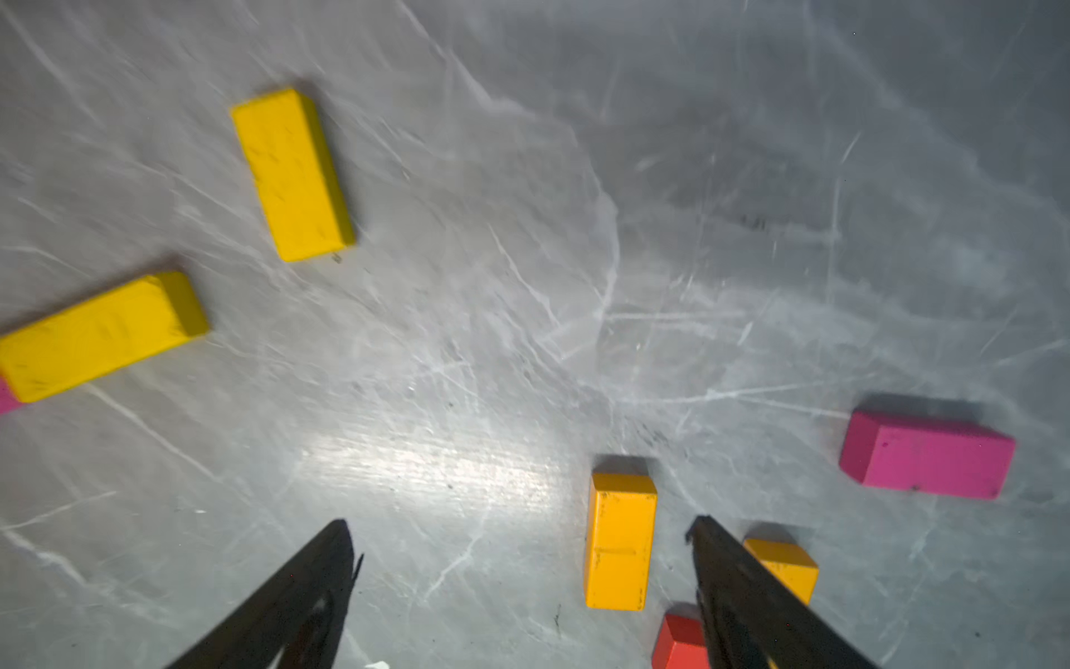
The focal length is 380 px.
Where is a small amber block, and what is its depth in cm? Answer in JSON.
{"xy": [276, 121], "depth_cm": 15.2}
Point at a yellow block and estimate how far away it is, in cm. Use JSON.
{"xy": [146, 316], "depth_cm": 16.7}
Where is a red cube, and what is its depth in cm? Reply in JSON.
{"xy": [681, 642], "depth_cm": 19.1}
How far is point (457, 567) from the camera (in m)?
0.20
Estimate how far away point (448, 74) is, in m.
0.16
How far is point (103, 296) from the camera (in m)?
0.17
